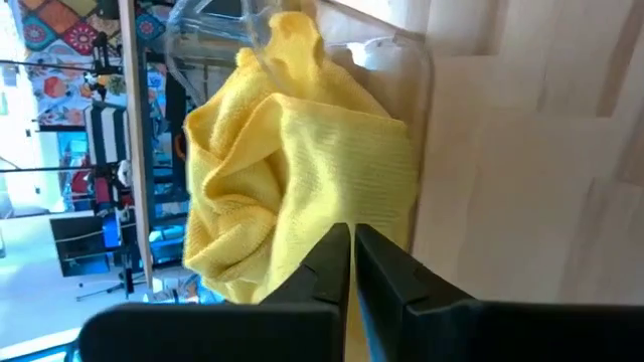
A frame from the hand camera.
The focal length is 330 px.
Prompt: What's the distance to the surface at column 607, row 256 from the camera position, in cm?
Response: 11.4

Prompt: Which is nearer to us in this shot, the surface at column 78, row 125 or the surface at column 610, row 177?
Response: surface at column 610, row 177

Prompt: From this vantage point, how far off is the surface at column 385, row 146, in cm?
Response: 11.4

Prompt: Estimate the real-world distance between the surface at column 385, row 146 and the surface at column 477, row 141. Measure in cm.
Response: 6.2

